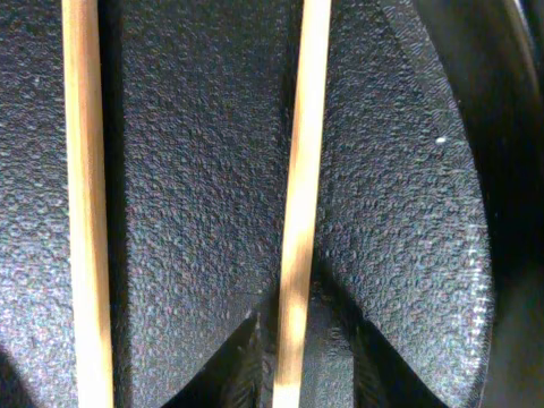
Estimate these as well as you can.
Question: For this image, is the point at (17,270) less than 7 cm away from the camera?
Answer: No.

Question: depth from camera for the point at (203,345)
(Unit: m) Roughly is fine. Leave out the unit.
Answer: 0.10

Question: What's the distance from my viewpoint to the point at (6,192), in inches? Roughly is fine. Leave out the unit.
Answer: 4

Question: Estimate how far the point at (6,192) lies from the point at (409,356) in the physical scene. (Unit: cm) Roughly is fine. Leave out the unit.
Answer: 11

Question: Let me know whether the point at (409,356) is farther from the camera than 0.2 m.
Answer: No.

